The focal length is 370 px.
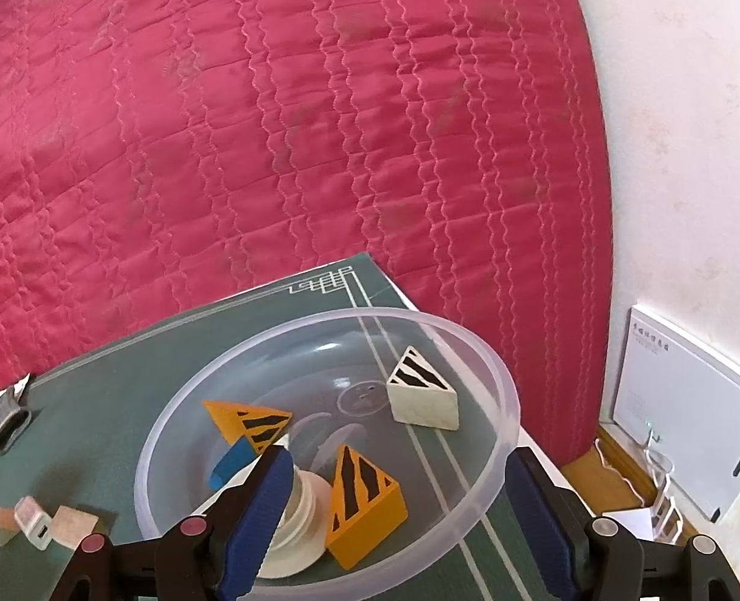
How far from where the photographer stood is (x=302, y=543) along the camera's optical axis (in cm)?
13.6

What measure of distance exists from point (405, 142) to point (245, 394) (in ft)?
1.347

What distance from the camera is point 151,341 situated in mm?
442

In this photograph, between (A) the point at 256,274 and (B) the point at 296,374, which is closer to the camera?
(B) the point at 296,374

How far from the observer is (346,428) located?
219 mm

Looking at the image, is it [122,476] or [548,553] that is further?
[122,476]

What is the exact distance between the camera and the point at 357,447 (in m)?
0.201

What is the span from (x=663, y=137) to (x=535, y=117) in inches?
9.38

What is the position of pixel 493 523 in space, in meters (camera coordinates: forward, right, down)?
(0.142, 0.056, 0.100)

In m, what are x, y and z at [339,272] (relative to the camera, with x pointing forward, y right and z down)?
(0.487, -0.040, -0.037)

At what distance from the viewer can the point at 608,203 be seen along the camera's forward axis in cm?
60.8

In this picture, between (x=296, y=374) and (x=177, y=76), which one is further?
(x=177, y=76)

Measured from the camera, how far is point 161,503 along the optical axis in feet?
0.519

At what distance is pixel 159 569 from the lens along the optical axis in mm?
51

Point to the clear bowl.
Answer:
[492,366]

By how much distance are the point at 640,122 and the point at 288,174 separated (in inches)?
23.88

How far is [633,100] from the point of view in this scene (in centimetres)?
48.2

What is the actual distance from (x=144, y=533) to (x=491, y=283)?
581 mm
